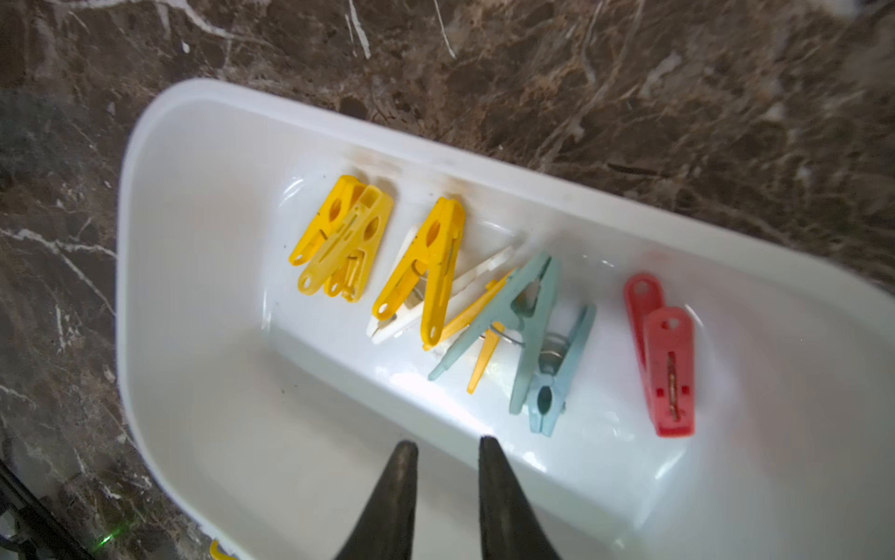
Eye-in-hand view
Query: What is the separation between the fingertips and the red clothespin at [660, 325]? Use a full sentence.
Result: Measured from the fingertips, the red clothespin at [660, 325] is 75 millimeters away.
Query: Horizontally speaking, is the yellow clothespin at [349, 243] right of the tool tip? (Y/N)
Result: N
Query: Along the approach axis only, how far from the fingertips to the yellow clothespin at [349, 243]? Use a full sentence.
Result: The approach depth from the fingertips to the yellow clothespin at [349, 243] is about 69 millimeters.
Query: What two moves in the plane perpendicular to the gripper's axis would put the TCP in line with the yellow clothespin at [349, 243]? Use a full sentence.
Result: The in-plane displacement from the gripper axis to the yellow clothespin at [349, 243] amounts to 44 millimeters to the left and 38 millimeters up.
